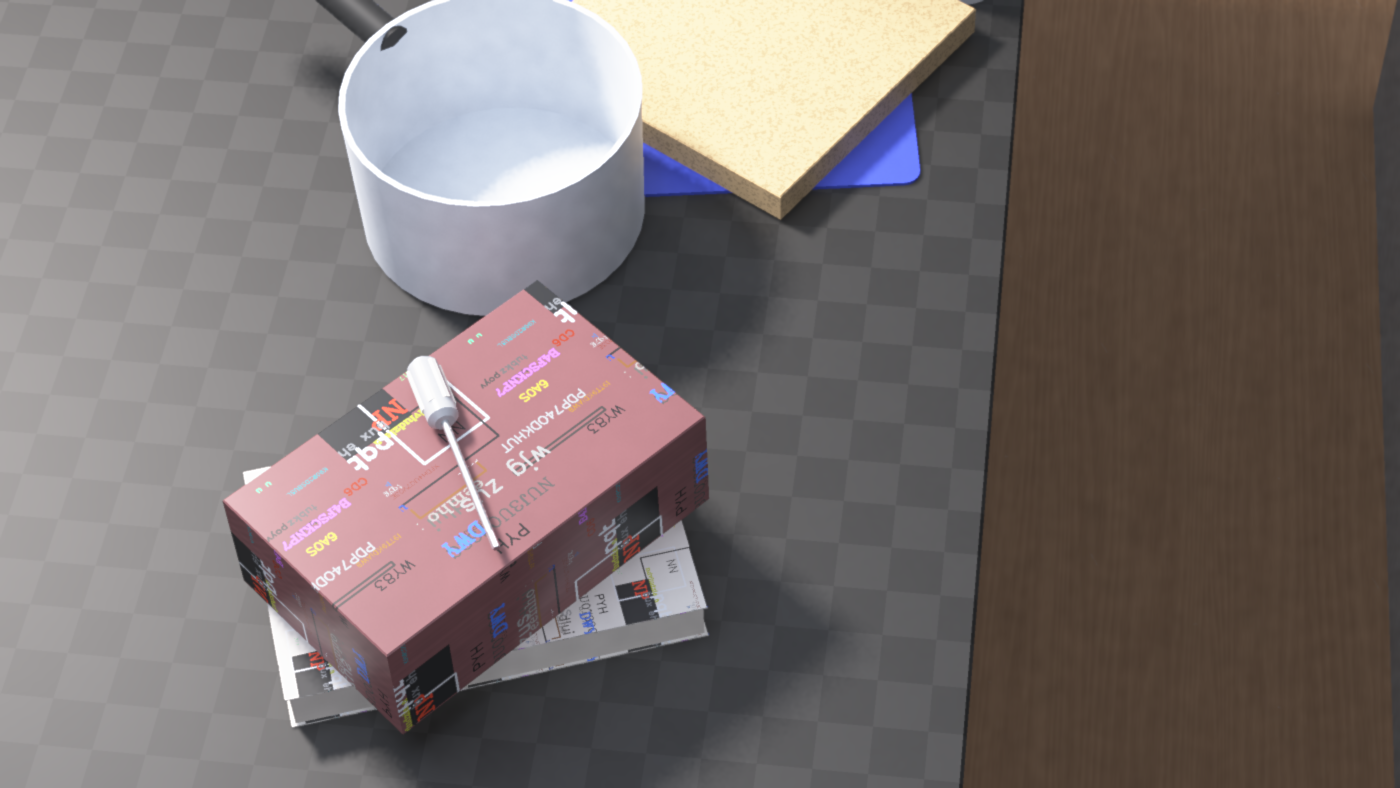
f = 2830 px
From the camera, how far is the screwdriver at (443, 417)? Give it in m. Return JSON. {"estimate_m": 1.42}
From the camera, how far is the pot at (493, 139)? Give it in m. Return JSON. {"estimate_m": 1.69}
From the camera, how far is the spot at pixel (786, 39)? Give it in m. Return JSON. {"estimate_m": 1.71}
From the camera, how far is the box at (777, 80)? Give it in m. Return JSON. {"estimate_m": 1.69}
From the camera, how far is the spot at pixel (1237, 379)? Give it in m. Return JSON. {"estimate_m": 2.45}
